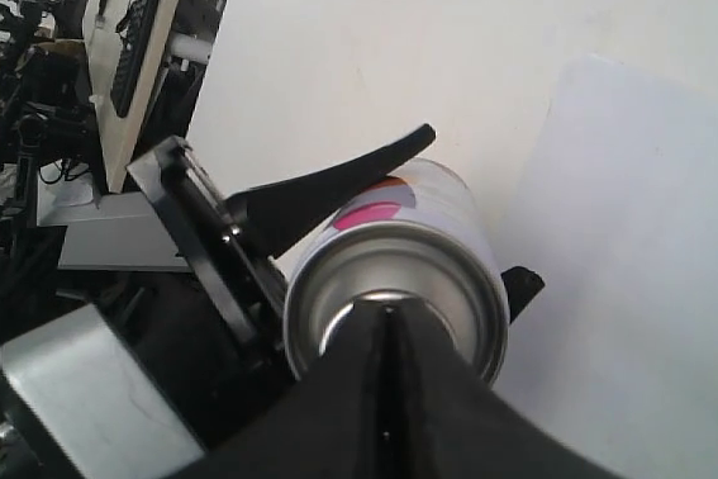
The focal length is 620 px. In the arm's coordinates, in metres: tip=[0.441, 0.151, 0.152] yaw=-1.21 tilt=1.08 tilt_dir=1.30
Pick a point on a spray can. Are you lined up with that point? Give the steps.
Spray can: pixel (413, 247)
Going straight down, the gripper lands at: (502, 374)
Offset right in the picture ≈ -0.008 m
Offset up in the picture ≈ 0.027 m
Picture right, in the arm's axes = (cos(yaw), sin(yaw)) = (cos(-1.21), sin(-1.21)) = (0.353, -0.936)
Picture up, in the arm's axes = (-sin(yaw), cos(yaw)) = (0.936, 0.353)
Move = offset right · picture right + offset up · picture up = -0.008 · (0.353, -0.936) + 0.027 · (0.936, 0.353) = (0.022, 0.017) m
New position = tip + move = (0.441, 0.151) + (0.022, 0.017) = (0.463, 0.168) m
Length of the move = √(0.022² + 0.017²) = 0.028 m
Lined up (within 0.02 m)? 0.028 ≥ 0.02, so no
